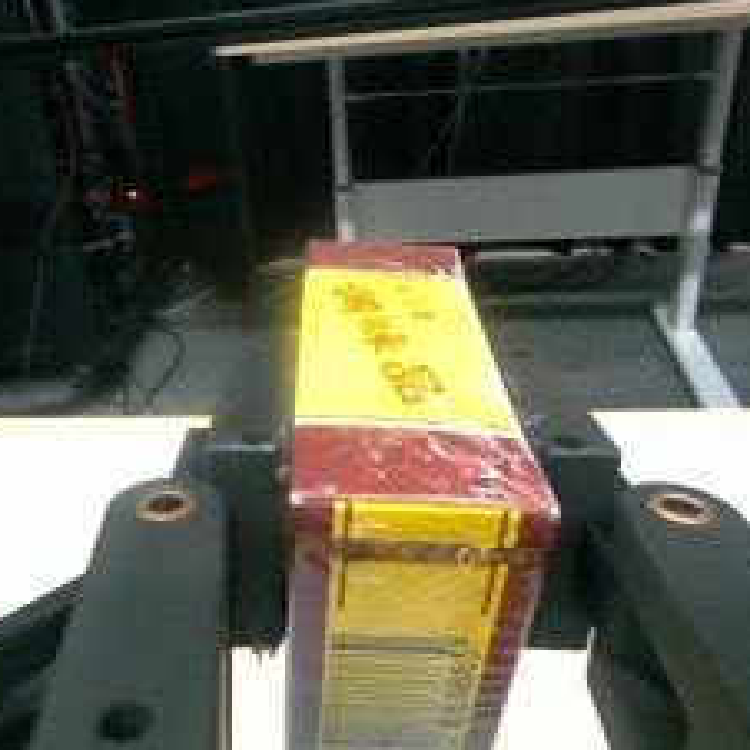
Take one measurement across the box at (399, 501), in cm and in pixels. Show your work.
Actual size ≈ 2.3 cm
Edges: (290, 501), (555, 501)
Size in the image = 555 − 290 = 265 px
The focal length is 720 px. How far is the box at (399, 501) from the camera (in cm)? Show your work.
Distance = focal length × actual size / size in the image = 720 × 2.3 / 265 = 6.2 cm
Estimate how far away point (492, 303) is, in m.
1.997
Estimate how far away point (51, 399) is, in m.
1.701
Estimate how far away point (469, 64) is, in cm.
168.7
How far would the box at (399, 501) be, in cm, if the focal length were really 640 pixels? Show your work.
Distance = focal length × actual size / size in the image = 640 × 2.3 / 265 = 5.6 cm
